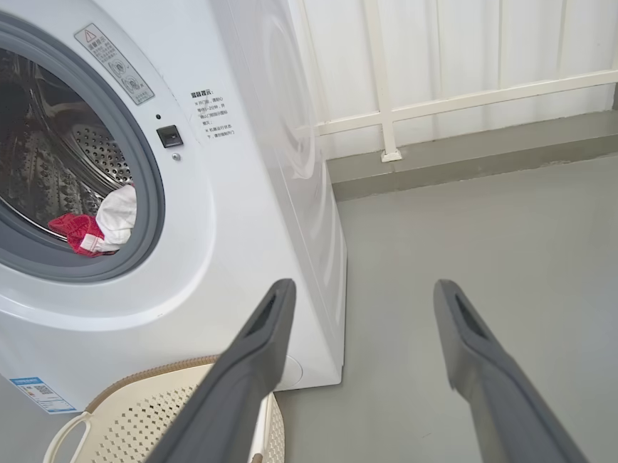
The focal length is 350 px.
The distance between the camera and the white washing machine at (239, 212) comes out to 412 millimeters.
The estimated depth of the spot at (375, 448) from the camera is 479 millimeters.
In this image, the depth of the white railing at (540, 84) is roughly 1108 millimeters.
